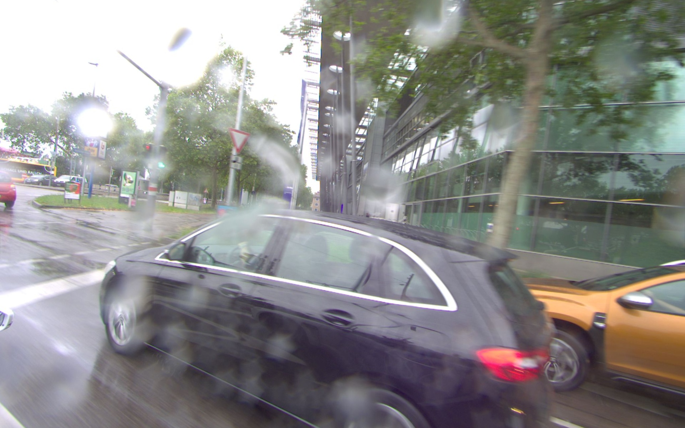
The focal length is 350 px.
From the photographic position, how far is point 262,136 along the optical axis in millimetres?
38179

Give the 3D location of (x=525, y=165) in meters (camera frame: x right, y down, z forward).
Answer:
(3.98, -1.22, 7.74)

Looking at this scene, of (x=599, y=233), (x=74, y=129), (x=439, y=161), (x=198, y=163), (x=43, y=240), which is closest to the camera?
(x=43, y=240)

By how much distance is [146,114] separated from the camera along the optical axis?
37461 millimetres

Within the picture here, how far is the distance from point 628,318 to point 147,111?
42.9 m

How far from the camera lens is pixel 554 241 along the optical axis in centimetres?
1553

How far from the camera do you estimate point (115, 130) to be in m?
63.7

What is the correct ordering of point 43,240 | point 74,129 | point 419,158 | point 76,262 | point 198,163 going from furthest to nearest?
point 74,129 → point 198,163 → point 419,158 → point 43,240 → point 76,262

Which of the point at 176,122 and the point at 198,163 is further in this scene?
the point at 198,163

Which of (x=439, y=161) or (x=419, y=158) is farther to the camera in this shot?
(x=419, y=158)

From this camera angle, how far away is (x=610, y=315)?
3682 millimetres

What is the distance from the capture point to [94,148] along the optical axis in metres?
24.8

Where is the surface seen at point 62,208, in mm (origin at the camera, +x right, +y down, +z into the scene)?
(-13992, -703, 17504)

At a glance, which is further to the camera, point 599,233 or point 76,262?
point 599,233

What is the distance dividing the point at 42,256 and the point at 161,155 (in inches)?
283

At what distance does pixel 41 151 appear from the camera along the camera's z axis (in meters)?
59.5

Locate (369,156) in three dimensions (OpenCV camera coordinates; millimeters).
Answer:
(3767, -9582, 51820)

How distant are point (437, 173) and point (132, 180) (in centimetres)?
2172

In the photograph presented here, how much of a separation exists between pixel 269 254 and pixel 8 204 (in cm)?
1743

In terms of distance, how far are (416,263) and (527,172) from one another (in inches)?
274

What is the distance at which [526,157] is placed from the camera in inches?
304

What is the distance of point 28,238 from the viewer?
336 inches

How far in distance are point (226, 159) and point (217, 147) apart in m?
6.17
